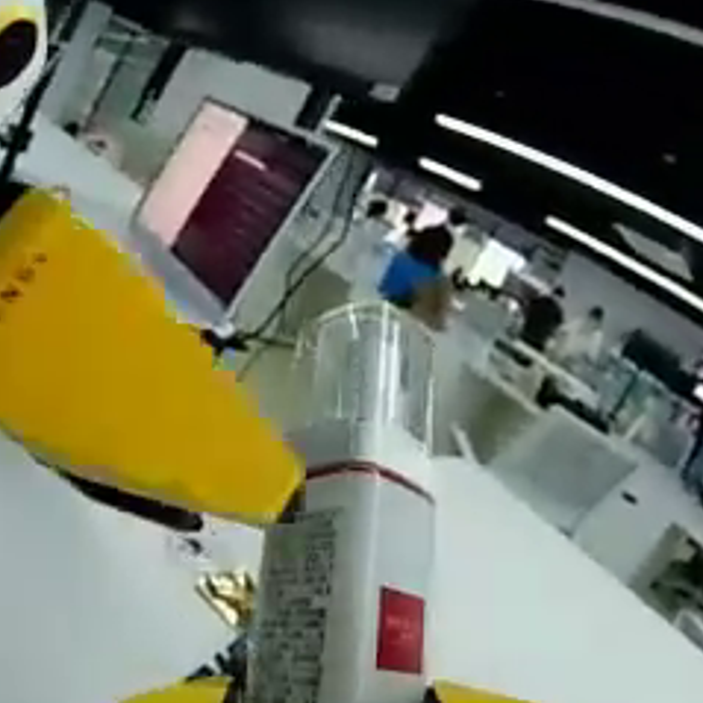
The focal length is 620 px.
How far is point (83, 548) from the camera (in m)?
0.458
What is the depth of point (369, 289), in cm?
324.1
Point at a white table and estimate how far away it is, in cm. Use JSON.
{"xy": [13, 639], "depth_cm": 33.6}
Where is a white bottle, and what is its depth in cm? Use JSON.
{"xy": [333, 639], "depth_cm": 10.2}
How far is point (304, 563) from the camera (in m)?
0.113
